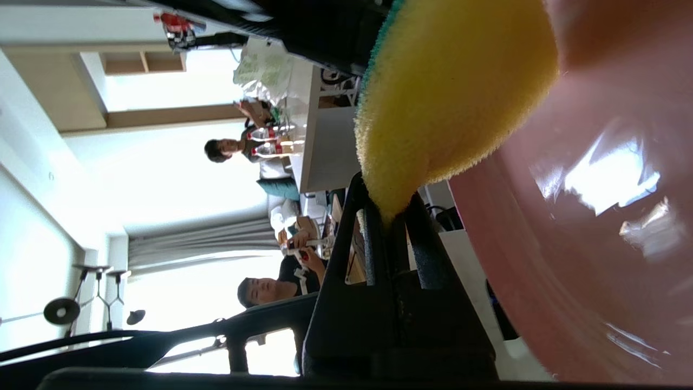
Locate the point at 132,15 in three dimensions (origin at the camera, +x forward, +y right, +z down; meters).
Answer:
(2.655, -1.661, -1.386)

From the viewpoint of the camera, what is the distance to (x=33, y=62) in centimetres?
263.6

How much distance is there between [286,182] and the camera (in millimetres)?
3815

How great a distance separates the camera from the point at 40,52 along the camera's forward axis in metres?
2.61

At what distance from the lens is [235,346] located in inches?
8.30

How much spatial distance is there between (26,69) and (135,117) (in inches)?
33.72

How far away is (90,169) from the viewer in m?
3.36

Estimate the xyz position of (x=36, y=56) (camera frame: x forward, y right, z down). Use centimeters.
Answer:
(262.2, -237.1, -105.8)

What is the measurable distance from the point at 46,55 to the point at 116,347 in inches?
137.64

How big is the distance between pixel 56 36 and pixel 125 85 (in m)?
1.00

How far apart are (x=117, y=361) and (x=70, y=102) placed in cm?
364.7

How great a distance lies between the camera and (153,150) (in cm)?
348.8

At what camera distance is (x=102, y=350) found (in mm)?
165

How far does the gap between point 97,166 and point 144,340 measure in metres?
3.98

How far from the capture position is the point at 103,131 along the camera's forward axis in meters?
3.15

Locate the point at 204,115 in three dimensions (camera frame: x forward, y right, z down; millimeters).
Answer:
(3593, -1486, -837)

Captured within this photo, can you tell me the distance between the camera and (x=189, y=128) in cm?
348.1
